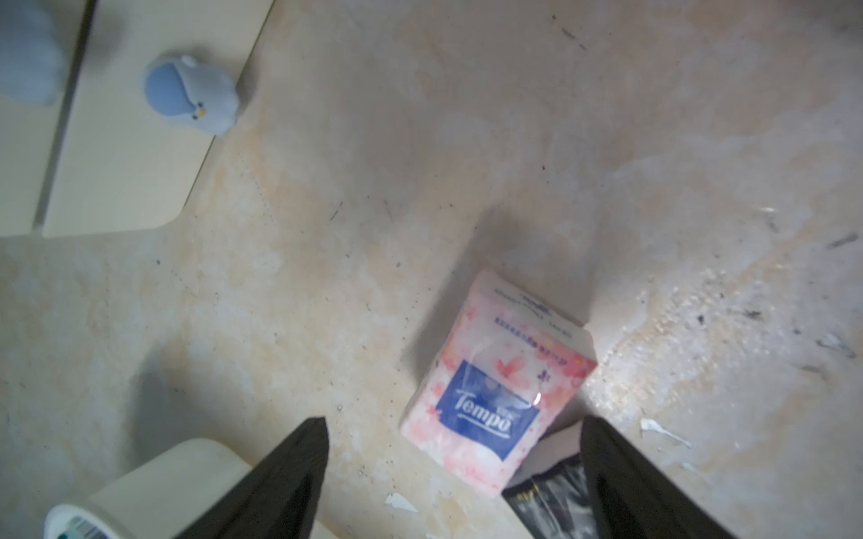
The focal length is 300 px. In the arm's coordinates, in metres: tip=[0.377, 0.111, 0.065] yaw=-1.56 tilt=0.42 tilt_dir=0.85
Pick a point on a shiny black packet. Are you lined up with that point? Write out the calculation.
Shiny black packet: at (551, 504)
Spot straight below the gripper: (463, 388)
Error right in the image ≈ 0.037 m
Error up in the image ≈ -0.045 m
Image right, in the arm's axes = (cos(yaw), sin(yaw)) = (cos(-1.56), sin(-1.56)) = (0.011, -1.000)
Image up, in the arm's axes = (-sin(yaw), cos(yaw)) = (1.000, 0.011)
Move = error right × image right + error up × image up = 0.037 × (0.011, -1.000) + (-0.045) × (1.000, 0.011) = (-0.045, -0.037) m
New position = tip + move = (0.377, 0.111) + (-0.045, -0.037) = (0.332, 0.074) m
Distance to move = √((-0.045)² + (-0.037)²) = 0.058 m
Lined up (within 0.02 m)? 0.058 ≥ 0.02, so no
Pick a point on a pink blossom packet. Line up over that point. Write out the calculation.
Pink blossom packet: at (500, 387)
Spot straight below the gripper: (463, 388)
Error right in the image ≈ 0.014 m
Error up in the image ≈ 0.003 m
Image right, in the arm's axes = (cos(yaw), sin(yaw)) = (cos(-1.56), sin(-1.56)) = (0.011, -1.000)
Image up, in the arm's axes = (-sin(yaw), cos(yaw)) = (1.000, 0.011)
Move = error right × image right + error up × image up = 0.014 × (0.011, -1.000) + 0.003 × (1.000, 0.011) = (0.003, -0.014) m
New position = tip + move = (0.377, 0.111) + (0.003, -0.014) = (0.380, 0.097) m
Distance to move = √(0.003² + (-0.014)²) = 0.014 m
Lined up to begin with (within 0.02 m)? 0.014 < 0.02, so yes
